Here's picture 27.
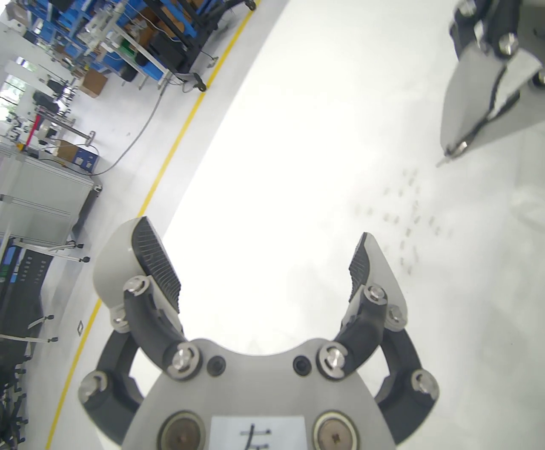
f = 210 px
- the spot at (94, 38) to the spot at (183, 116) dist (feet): 4.3
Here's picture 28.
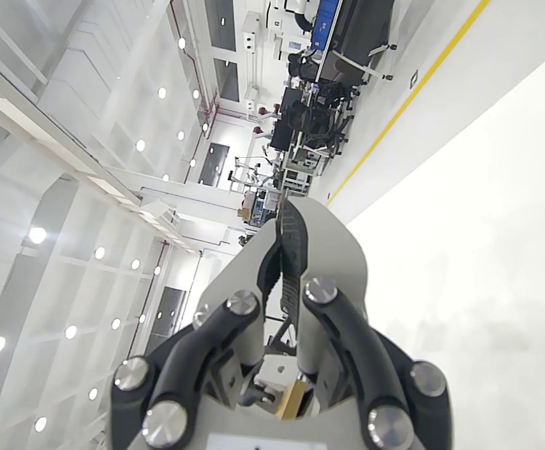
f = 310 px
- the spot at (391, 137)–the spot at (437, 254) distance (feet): 8.6
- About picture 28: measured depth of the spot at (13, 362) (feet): 11.7
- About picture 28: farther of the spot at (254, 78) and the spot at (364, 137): spot at (254, 78)
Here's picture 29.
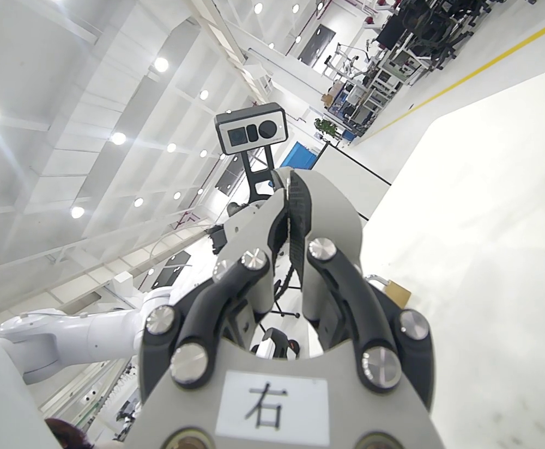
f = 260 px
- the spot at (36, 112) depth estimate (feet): 8.7
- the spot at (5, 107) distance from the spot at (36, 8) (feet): 3.5
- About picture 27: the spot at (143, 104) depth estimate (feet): 8.4
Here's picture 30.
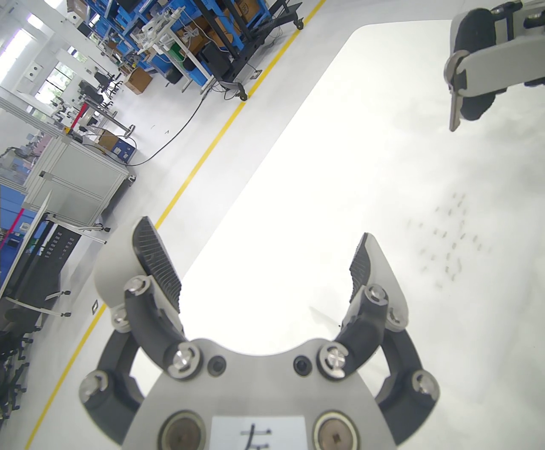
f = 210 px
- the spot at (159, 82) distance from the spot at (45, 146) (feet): 9.8
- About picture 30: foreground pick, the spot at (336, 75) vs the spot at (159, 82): spot at (336, 75)
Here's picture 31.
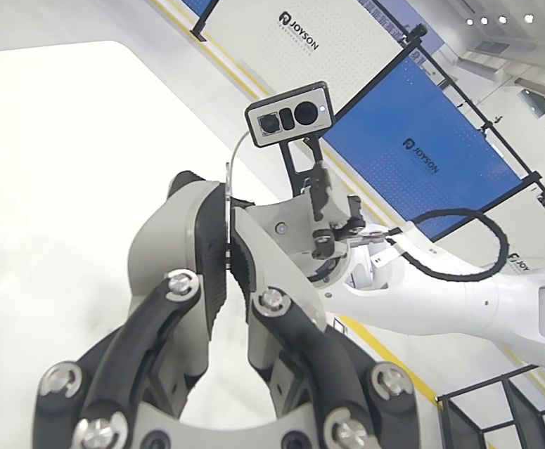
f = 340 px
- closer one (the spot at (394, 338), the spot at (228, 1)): spot at (394, 338)
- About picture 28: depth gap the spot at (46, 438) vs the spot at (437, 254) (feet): 13.2
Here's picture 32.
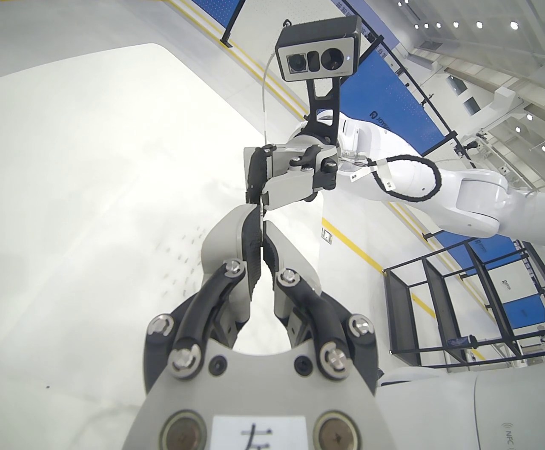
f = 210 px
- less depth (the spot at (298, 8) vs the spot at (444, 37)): spot at (298, 8)
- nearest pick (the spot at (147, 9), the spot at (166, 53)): spot at (166, 53)
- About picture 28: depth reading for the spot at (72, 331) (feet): 15.1
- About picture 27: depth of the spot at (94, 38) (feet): 6.1
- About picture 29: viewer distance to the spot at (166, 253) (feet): 20.4
